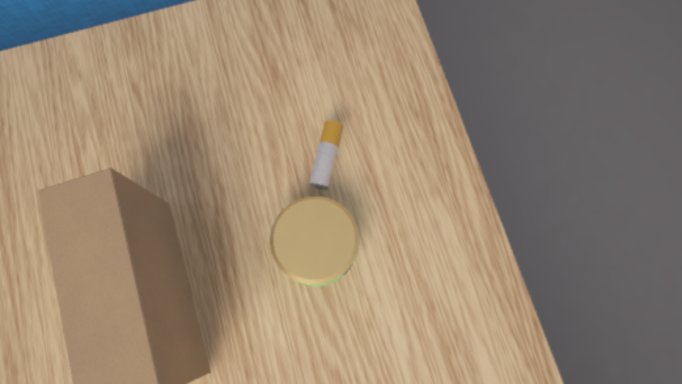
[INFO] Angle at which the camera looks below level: 73°
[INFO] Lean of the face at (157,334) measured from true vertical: 0°
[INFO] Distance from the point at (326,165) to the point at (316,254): 94 millimetres
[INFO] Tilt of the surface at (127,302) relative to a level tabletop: 0°
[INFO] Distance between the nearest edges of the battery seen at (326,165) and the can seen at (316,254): 14 millimetres
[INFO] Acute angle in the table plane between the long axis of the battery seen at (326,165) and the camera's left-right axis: 77°
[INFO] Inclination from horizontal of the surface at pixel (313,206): 2°
